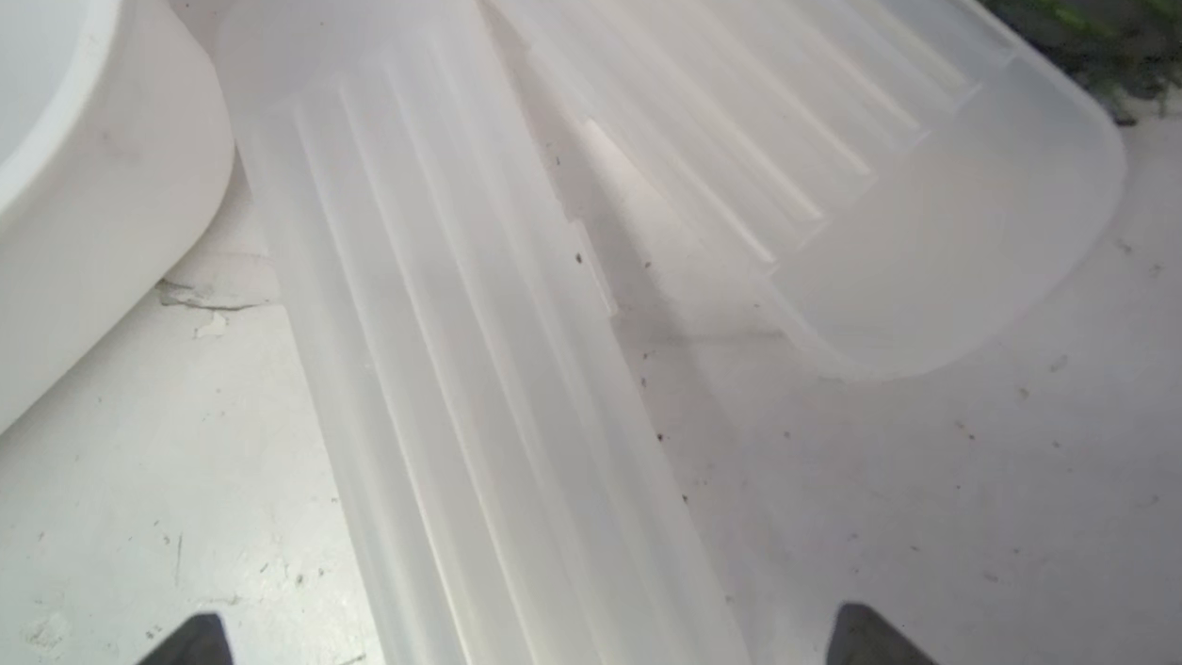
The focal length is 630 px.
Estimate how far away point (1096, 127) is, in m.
0.147
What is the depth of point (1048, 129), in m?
0.149
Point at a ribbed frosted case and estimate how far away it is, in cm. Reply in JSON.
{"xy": [559, 636], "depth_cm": 15.2}
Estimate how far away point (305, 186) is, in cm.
18.7
